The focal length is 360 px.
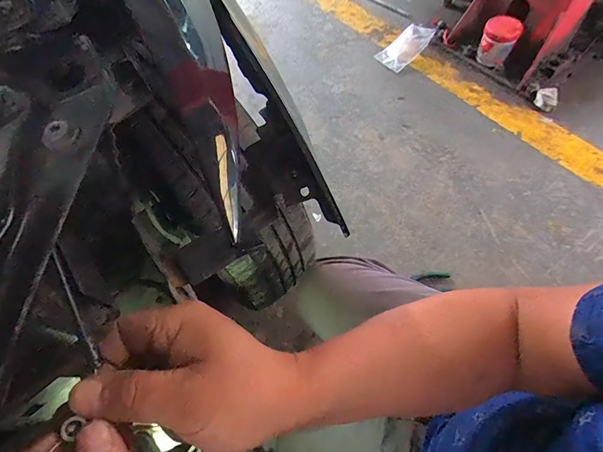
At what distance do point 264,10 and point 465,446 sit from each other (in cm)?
164.6

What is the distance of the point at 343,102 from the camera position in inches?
47.29

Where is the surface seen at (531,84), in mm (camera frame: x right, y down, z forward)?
(725, -445, 1120)

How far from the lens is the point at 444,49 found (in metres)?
1.22

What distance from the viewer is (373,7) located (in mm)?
1434

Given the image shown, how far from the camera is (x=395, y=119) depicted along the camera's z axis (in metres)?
1.16

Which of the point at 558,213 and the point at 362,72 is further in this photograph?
the point at 362,72

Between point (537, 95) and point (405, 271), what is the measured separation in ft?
2.35

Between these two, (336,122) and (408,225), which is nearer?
(408,225)

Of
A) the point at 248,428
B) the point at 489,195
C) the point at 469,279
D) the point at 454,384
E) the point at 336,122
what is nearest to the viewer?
the point at 248,428

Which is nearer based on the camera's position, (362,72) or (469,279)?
(469,279)

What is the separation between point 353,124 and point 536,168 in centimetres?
55.9

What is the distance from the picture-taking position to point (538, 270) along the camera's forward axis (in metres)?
0.91

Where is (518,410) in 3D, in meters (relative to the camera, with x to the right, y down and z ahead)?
(0.205, 0.174, 0.336)

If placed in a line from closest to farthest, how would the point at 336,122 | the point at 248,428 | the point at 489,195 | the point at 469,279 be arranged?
the point at 248,428, the point at 469,279, the point at 489,195, the point at 336,122

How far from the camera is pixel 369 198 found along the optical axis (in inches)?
40.77

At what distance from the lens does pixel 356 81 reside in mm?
1237

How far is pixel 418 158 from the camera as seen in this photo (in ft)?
3.59

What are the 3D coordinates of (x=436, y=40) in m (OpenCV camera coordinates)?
(0.463, -0.636, 1.219)

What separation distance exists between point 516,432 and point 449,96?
1.10 metres

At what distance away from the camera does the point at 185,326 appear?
202mm

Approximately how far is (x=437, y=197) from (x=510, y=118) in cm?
37.2

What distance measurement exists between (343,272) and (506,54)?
3.255 feet
